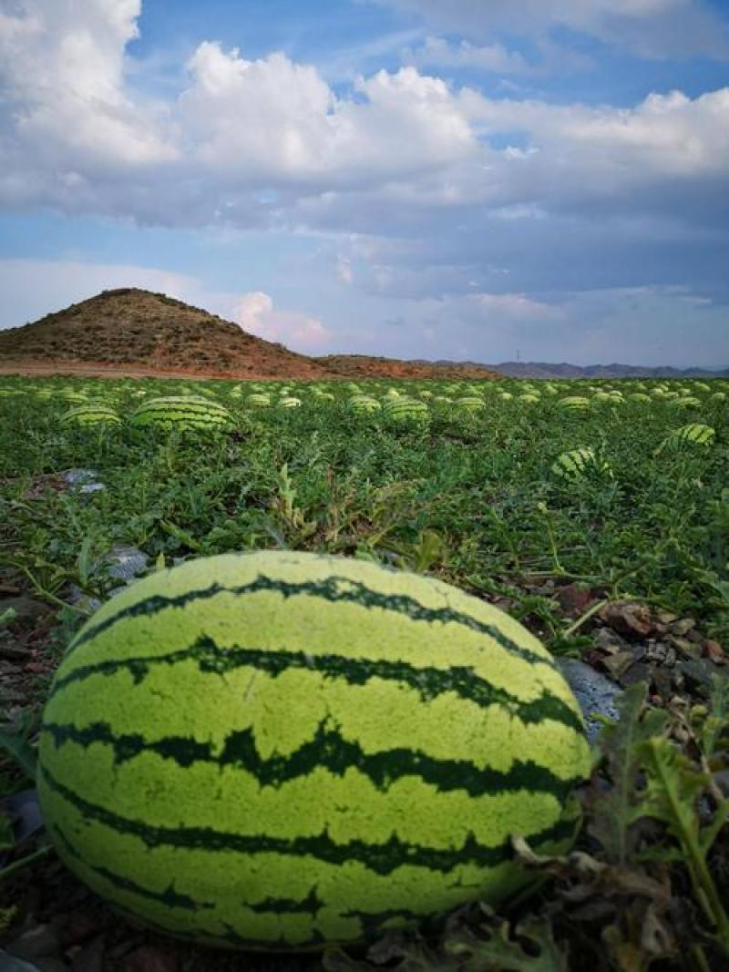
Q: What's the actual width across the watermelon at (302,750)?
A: Around 23.1 cm across.
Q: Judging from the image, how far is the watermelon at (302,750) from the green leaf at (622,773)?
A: It comes to 18.9 cm.
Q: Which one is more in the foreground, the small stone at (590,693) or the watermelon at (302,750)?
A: The watermelon is nearer.
